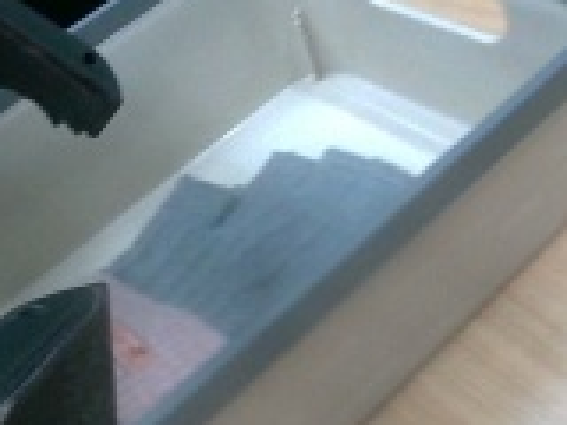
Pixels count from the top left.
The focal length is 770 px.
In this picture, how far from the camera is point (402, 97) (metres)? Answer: 0.38
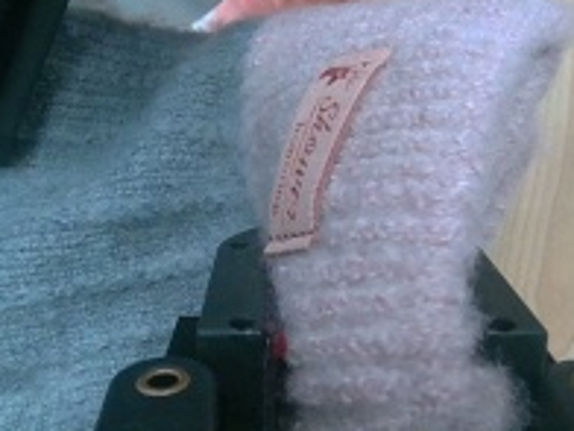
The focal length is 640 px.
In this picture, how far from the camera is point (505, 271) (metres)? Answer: 0.24
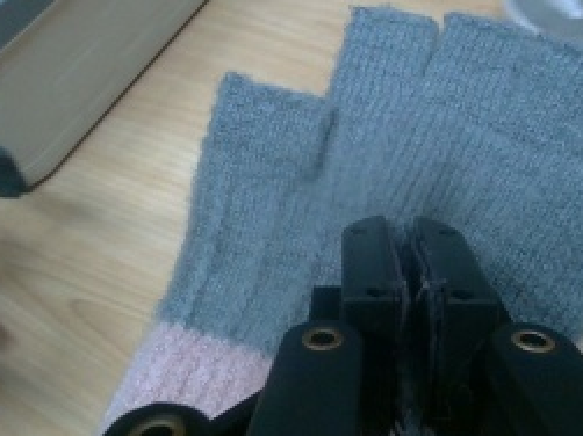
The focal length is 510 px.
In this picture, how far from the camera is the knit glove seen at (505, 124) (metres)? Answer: 0.11
